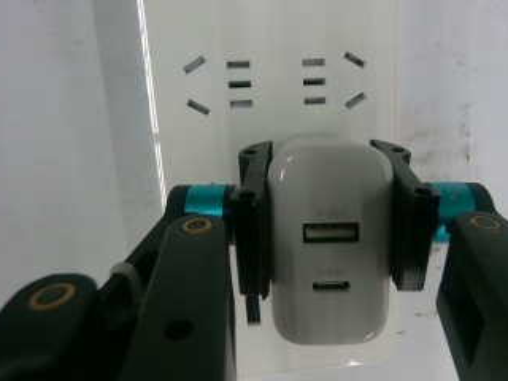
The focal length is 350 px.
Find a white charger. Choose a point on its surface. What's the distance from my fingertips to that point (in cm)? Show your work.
Where the fingertips would meet: pixel (320, 210), depth ≈ 11.2 cm
White charger: pixel (329, 173), depth ≈ 6.9 cm
Ahead = object depth − fingertip depth = 6.9 − 11.2 = -4.3 cm
Right of the fingertips ≈ -0.2 cm
Down from the fingertips ≈ -1.0 cm
Distance = √(ahead² + right² + down²) = √((-4.3)² + (-0.2)² + (-1.0)²) = 4.4 cm
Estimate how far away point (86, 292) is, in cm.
4.8
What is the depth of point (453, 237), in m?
0.067
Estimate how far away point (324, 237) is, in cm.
6.8
